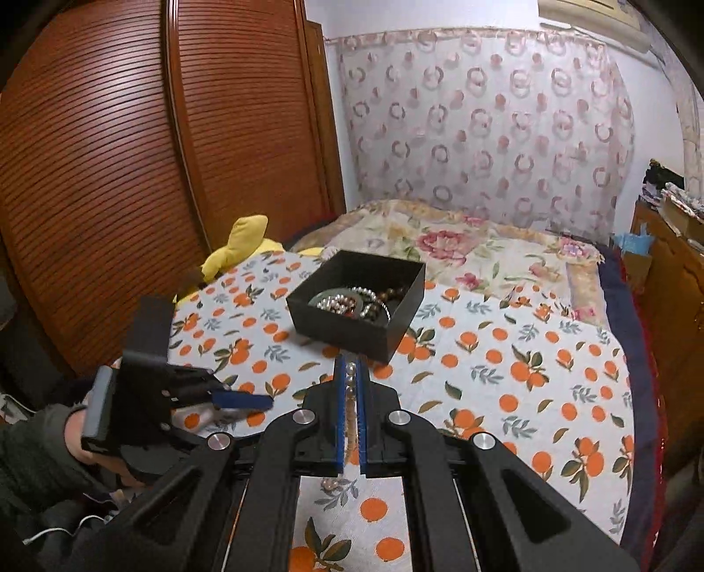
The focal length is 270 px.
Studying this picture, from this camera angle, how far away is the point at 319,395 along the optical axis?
3.68 inches

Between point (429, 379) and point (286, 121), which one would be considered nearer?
point (429, 379)

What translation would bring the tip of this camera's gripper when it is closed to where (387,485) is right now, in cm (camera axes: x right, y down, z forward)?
(2.9, 11.7, 5.2)

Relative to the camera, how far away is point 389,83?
160.9 cm

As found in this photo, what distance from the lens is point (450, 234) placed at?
1.189 meters

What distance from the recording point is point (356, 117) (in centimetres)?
192.0

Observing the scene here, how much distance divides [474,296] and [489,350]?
0.340 feet

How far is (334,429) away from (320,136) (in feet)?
4.683

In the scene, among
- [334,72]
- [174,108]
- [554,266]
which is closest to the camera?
[174,108]

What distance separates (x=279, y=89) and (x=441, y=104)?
1.257 m

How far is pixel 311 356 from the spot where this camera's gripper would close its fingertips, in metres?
0.189

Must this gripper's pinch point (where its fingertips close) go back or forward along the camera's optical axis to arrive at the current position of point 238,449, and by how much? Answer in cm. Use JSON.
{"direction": "back", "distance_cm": 6.1}

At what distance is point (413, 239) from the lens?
1.168 meters

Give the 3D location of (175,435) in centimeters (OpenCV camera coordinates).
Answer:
(-12.8, 10.1, 14.8)

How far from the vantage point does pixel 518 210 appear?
167.3 cm

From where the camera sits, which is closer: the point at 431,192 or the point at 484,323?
the point at 484,323

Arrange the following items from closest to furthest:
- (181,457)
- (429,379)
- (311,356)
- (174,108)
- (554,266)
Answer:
1. (181,457)
2. (429,379)
3. (311,356)
4. (174,108)
5. (554,266)

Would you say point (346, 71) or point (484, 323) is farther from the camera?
point (346, 71)

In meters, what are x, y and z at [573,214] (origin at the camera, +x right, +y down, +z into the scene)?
(1.620, -0.604, 1.406)

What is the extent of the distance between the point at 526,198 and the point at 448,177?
63.0 cm

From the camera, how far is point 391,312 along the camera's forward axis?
0.350 meters

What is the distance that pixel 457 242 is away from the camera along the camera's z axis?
111.0 cm

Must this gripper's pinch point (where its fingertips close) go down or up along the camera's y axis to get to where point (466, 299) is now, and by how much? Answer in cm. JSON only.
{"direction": "up", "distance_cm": 3.3}

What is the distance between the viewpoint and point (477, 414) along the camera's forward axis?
8.61 inches

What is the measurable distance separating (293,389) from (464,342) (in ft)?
0.657

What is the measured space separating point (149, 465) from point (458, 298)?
1.275 feet

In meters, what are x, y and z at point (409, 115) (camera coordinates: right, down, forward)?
(0.456, -1.391, 1.706)
